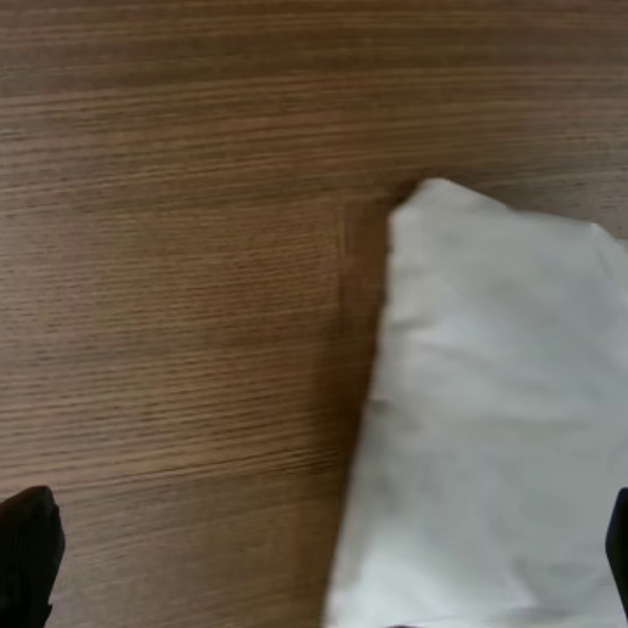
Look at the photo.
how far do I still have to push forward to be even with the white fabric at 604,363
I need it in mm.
Something like 138 mm.

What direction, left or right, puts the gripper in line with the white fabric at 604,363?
Should be right.

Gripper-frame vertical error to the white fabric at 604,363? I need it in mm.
The gripper should go 52 mm down.

